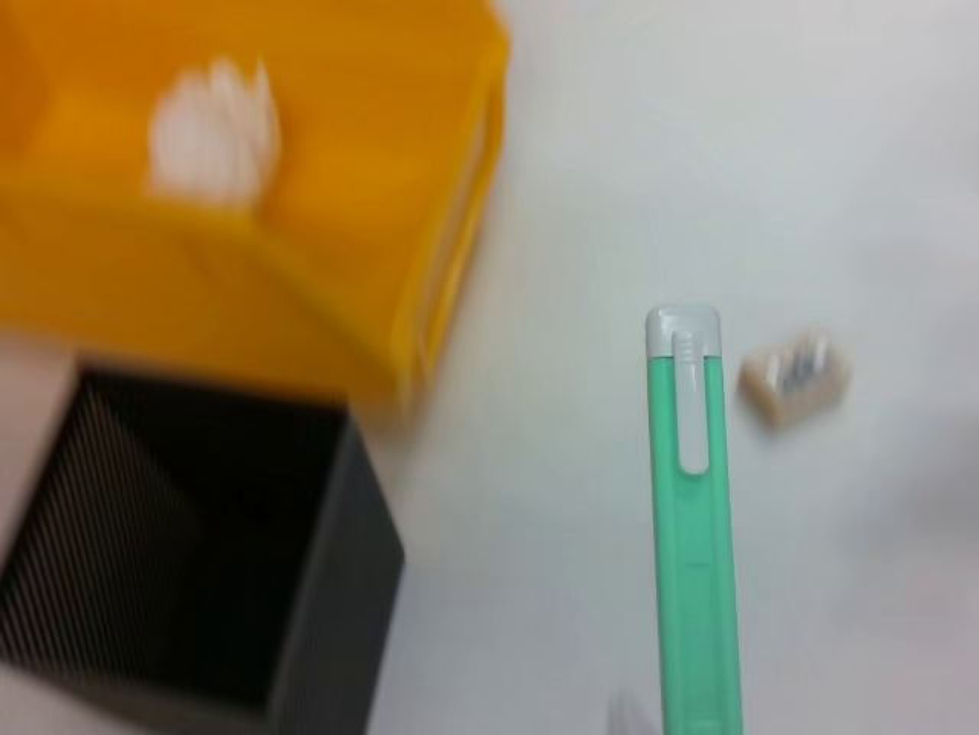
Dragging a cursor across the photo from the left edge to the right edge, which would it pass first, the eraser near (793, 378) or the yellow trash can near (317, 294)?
the yellow trash can
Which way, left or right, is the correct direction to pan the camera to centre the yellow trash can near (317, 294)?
left
